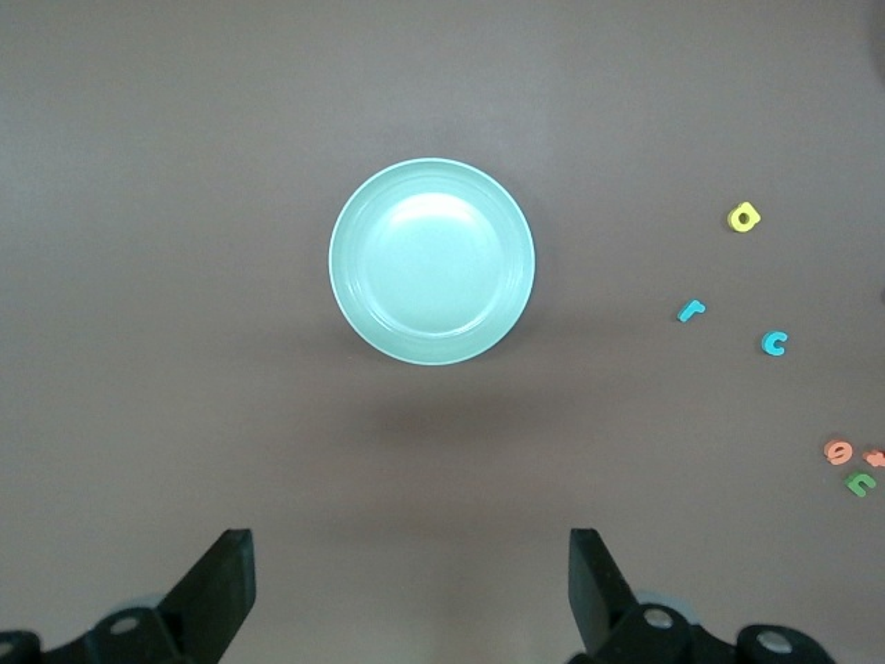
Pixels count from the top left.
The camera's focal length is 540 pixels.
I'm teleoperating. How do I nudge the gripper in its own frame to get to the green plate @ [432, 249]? 0.2 inches left, 4.6 inches up and 14.9 inches forward
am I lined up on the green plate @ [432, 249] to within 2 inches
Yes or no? no
